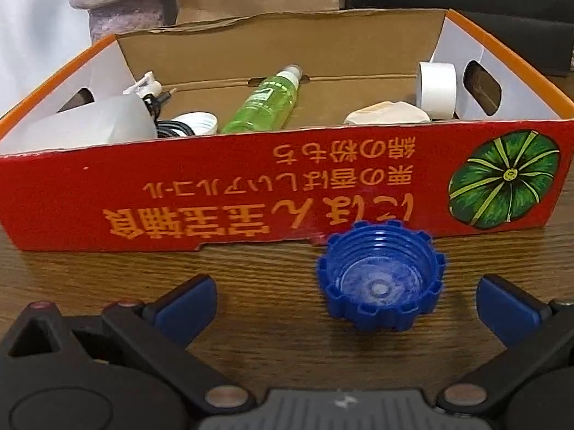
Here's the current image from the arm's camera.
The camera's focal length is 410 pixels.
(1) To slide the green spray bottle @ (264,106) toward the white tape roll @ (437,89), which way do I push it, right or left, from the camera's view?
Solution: right
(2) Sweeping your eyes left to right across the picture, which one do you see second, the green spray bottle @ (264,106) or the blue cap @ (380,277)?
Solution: the blue cap
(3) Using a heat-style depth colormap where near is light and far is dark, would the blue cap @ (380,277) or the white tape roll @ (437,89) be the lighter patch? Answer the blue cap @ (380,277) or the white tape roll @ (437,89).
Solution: the blue cap
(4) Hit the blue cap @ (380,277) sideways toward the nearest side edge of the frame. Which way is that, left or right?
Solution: right
